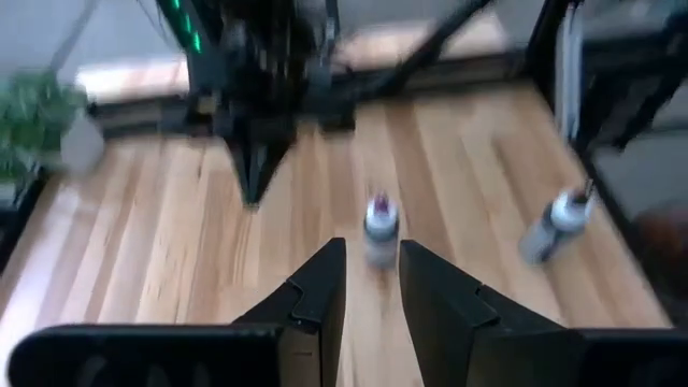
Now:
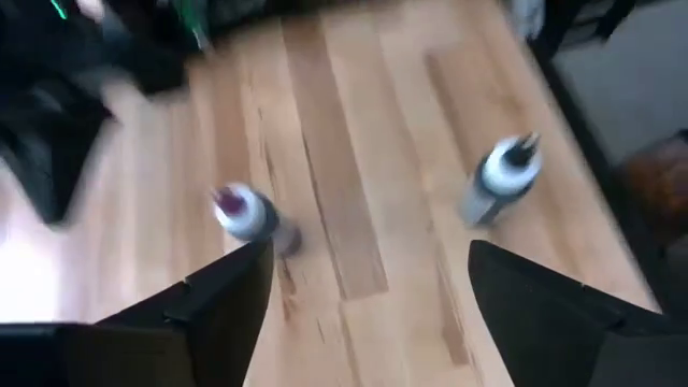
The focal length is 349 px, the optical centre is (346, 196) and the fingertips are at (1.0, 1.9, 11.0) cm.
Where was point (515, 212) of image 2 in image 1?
[565, 256]
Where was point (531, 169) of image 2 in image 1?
[587, 211]
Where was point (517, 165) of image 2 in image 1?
[579, 204]
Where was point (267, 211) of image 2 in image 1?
[396, 219]
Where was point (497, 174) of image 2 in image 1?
[562, 213]
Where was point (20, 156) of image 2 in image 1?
[248, 156]
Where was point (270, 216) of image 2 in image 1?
[398, 223]
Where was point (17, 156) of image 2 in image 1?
[245, 156]
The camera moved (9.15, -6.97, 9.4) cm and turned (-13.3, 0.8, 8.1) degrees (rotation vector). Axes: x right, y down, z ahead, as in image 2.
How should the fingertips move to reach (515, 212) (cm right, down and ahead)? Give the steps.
In image 1: (565, 256)
Lens distortion: small
With the camera's turn undone = (565, 256) rotated by (13.3, -0.8, -8.1) degrees = (558, 144)
Parallax in y = 144 − 212 = -68 px
Pixels from centre = 144 − 196 = -52 px
Depth = (focal length × move down − pixels from centre × move ahead) / parallax = (349 × (-6.97) − (-52) × 9.4) / (-68) = (-2432.53 − (-488.8)) / (-68) = -1943.73 / (-68) = 28.6 cm
Right of the camera = (x − centre x) × depth / focal length = (515 − 346) × 28.6 / 349 = 13.8 cm
Down from the camera = (y − centre y) × depth / focal length = (212 − 196) × 28.6 / 349 = 1.3 cm
Offset = (right, down, depth) − fingertips = (13.8, 1.3, 28.6) − (1.0, 1.9, 11.0) = (12.8, -0.6, 17.6) cm
If I closed now, would that point be between the fingertips? no
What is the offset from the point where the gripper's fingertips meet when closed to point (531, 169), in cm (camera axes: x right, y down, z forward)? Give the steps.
In image 1: (587, 211)
Lens distortion: small
With the camera's turn undone = (587, 211) rotated by (13.3, -0.8, -8.1) degrees = (581, 95)
Parallax in y = 95 − 169 = -74 px
Pixels from centre = 95 − 196 = -101 px
Depth = (focal length × move down − pixels from centre × move ahead) / parallax = (349 × (-6.97) − (-101) × 9.4) / (-74) = (-2432.53 − (-949.4)) / (-74) = -1483.13 / (-74) = 20.0 cm
Right of the camera = (x − centre x) × depth / focal length = (531 − 346) × 20.0 / 349 = 10.6 cm
Down from the camera = (y − centre y) × depth / focal length = (169 − 196) × 20.0 / 349 = -1.5 cm
Offset = (right, down, depth) − fingertips = (10.6, -1.5, 20.0) − (1.0, 1.9, 11.0) = (9.6, -3.4, 9.0) cm
If I closed now, would that point be between the fingertips? no
